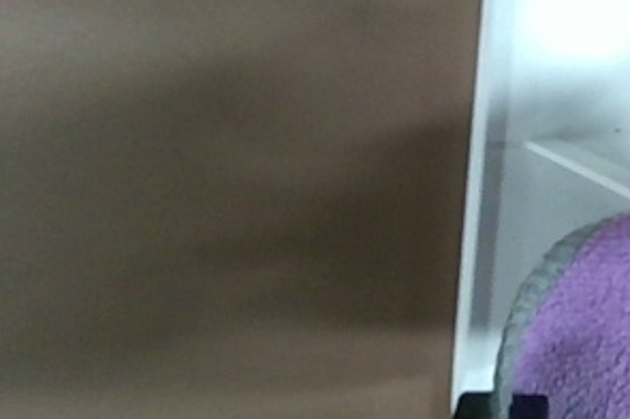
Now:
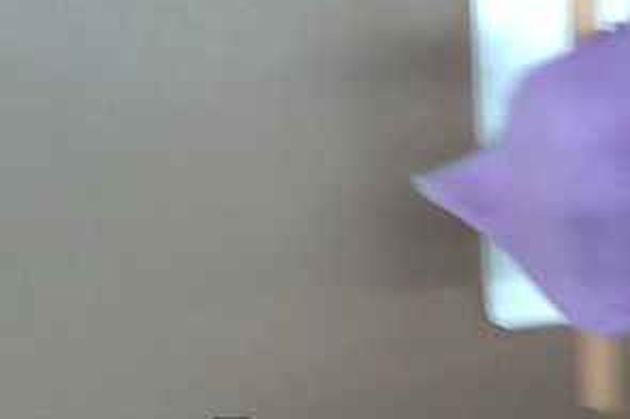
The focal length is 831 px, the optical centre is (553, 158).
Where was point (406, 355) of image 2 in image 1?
out of view
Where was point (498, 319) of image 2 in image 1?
hidden
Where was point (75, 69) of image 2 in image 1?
out of view
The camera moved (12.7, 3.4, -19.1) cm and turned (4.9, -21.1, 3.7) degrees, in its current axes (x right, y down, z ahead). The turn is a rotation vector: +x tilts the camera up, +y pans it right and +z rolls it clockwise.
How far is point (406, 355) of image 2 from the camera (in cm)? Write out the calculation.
Same point in image 1: out of view, so can't triangulate
Depth by eye ≈ 50.7 cm
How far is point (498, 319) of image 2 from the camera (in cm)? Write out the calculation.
Same point in image 1: hidden, so can't triangulate
Depth by eye ≈ 50.9 cm
